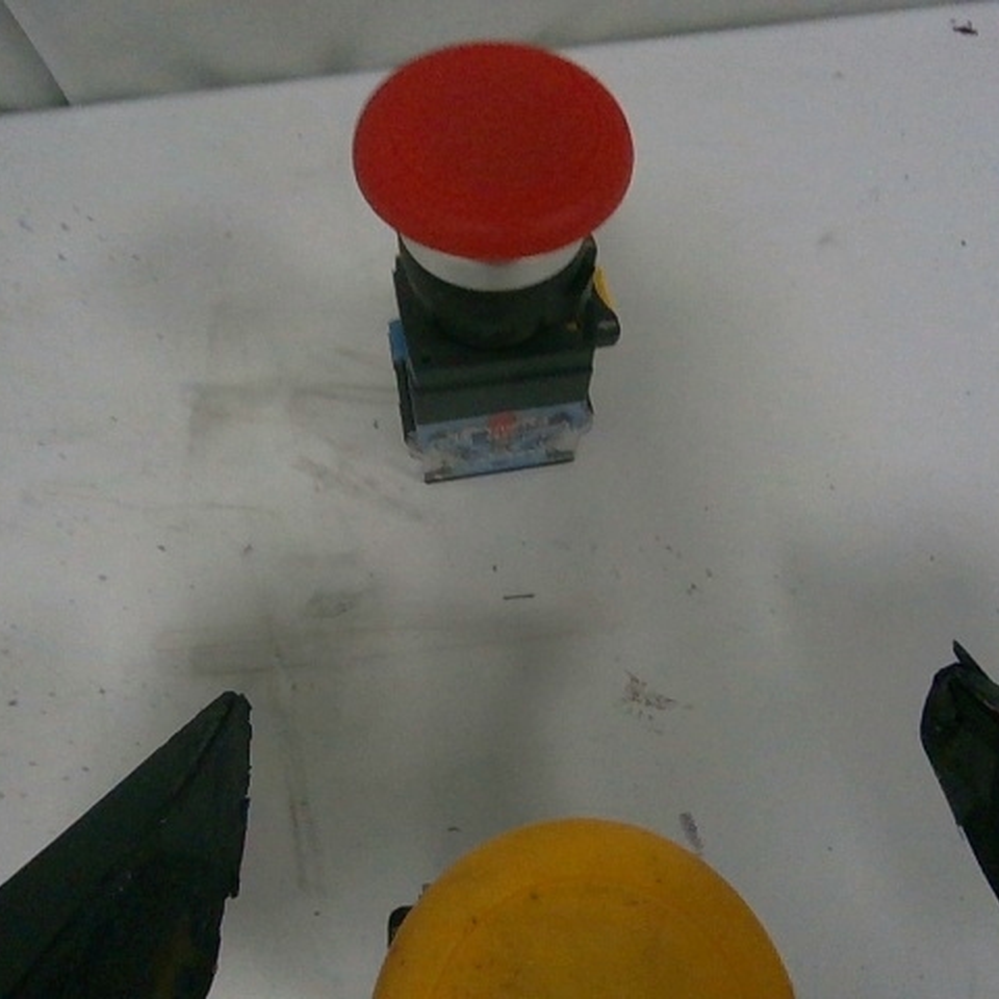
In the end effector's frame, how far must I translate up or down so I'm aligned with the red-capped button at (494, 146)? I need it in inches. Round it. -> up 2in
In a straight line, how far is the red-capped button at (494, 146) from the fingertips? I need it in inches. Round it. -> 3in
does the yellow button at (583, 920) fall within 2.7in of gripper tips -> yes
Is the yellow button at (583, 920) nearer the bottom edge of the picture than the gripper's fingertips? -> yes
